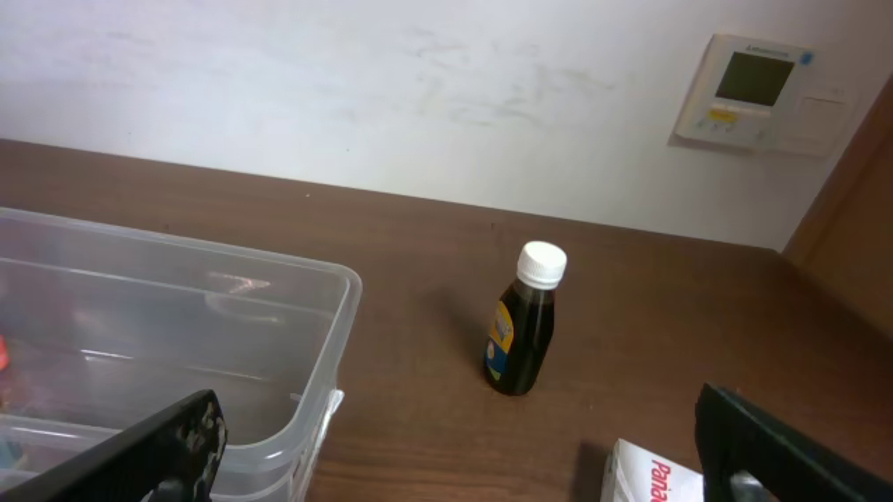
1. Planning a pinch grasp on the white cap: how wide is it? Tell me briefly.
Roughly 2.9 cm.
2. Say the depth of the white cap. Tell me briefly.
Depth: 29.2 cm.
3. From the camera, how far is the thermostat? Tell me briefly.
Roughly 58.8 cm from the viewpoint.
